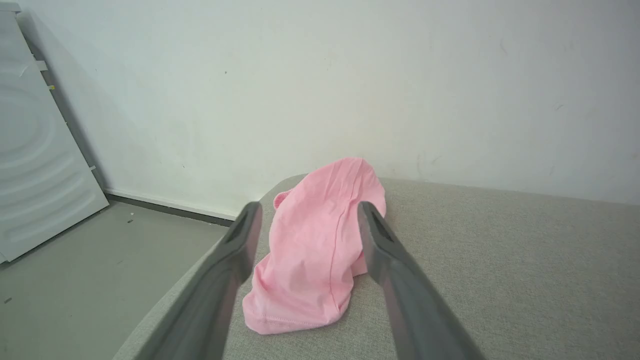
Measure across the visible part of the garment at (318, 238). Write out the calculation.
Actual span ≈ 21.4 cm
Edges: (290, 330), (344, 158)
Apparent span = sqrt((344 - 290)^2 + (330 - 158)^2) = 180 px
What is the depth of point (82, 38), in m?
0.83
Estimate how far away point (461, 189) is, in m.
0.43
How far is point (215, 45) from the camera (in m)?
0.65
